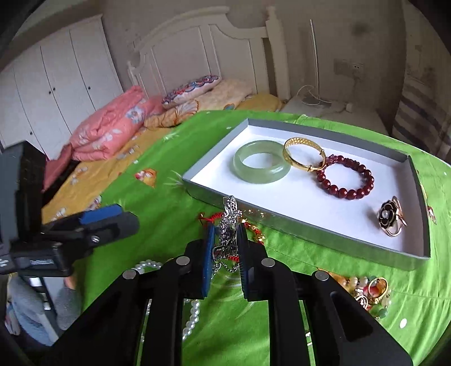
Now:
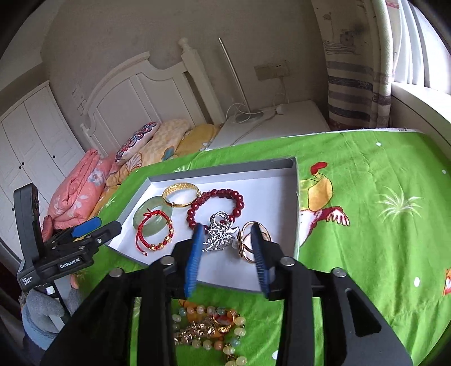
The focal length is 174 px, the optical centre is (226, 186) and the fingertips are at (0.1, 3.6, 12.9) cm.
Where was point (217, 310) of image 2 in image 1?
[369, 280]
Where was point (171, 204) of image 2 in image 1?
[289, 156]
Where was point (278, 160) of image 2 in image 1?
[397, 152]
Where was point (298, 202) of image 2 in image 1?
[421, 194]
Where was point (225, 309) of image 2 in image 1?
[378, 278]
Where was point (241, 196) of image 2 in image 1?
[369, 171]
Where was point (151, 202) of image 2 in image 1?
[258, 145]
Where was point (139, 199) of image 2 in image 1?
[234, 138]
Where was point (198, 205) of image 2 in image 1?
[326, 166]
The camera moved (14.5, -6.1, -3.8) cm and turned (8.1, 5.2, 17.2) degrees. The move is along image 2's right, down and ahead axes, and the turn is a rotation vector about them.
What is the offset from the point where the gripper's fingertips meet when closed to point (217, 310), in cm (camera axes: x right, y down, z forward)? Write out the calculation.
In image 1: (369, 280)
Lens distortion: too large to triangulate
Depth by eye ≈ 13.6 cm
Right of the camera ≈ -0.9 cm
Down from the camera ≈ 11.9 cm
From the fingertips = (right, down, depth) - fingertips = (-0.9, 11.9, 13.6) - (0.1, 3.6, 12.9) = (-1.0, 8.3, 0.7) cm
Is that point where the fingertips would close? no
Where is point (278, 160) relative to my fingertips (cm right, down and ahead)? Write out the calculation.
In image 1: (397, 152)
Lens distortion: too large to triangulate
Depth by eye ≈ 22.6 cm
Right of the camera ≈ 7.0 cm
Down from the camera ≈ -3.5 cm
From the fingertips = (right, down, depth) - fingertips = (7.0, -3.5, 22.6) - (0.1, 3.6, 12.9) = (6.9, -7.1, 9.7) cm
Is that point where the fingertips would close? no
